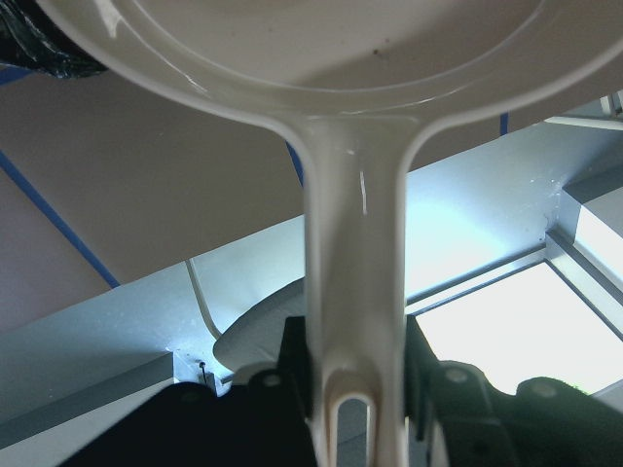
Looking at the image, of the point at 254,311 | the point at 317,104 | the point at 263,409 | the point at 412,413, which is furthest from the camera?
the point at 254,311

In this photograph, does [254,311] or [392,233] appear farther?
[254,311]

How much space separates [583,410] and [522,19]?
0.139m

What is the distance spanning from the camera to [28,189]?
0.410 meters

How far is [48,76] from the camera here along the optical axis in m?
0.357

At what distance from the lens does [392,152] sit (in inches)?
5.32

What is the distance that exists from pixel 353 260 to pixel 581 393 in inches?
2.55

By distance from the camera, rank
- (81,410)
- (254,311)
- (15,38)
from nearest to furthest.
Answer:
1. (15,38)
2. (254,311)
3. (81,410)

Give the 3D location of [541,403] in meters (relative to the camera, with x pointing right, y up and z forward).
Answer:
(0.048, -0.037, 0.099)

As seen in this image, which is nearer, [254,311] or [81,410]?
[254,311]

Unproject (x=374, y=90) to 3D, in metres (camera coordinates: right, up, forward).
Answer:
(0.020, 0.053, 0.169)

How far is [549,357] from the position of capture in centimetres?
188.6

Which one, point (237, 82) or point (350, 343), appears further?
point (237, 82)

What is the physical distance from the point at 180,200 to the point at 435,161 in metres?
0.289

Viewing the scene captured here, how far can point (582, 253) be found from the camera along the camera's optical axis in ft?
6.468

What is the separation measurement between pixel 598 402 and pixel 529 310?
7.098 feet

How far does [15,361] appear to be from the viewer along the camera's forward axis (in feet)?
5.274

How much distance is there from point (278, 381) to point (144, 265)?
0.434 meters

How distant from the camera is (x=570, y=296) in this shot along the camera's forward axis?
80.31 inches

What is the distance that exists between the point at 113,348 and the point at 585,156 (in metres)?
1.998

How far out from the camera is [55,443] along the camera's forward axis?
5.570 feet

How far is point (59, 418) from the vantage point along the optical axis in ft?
5.775

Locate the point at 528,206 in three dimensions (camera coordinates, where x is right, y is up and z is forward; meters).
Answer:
(0.884, 0.109, 1.925)
